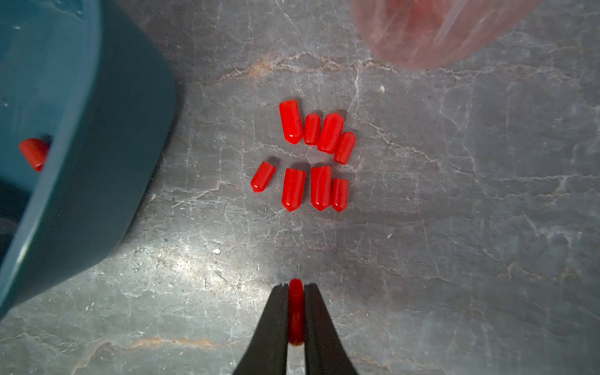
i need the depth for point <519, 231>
0.128 m.
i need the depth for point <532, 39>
0.128 m.
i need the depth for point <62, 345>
0.138 m.
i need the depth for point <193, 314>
0.135 m.
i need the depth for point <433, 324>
0.130 m.
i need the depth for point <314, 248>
0.132 m.
